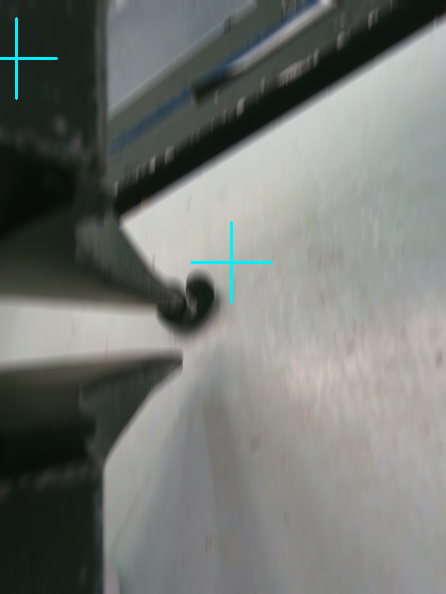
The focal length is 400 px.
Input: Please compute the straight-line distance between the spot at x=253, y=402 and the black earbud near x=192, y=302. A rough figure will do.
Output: 6 cm
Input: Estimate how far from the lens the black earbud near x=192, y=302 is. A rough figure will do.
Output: 17 cm
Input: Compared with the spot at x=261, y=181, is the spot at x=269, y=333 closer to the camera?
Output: Yes
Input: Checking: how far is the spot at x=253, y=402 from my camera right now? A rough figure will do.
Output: 13 cm
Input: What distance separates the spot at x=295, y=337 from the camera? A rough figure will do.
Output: 14 cm
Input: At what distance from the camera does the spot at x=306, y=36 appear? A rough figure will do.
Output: 25 cm
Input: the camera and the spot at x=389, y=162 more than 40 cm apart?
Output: No
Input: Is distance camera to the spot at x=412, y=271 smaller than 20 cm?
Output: Yes
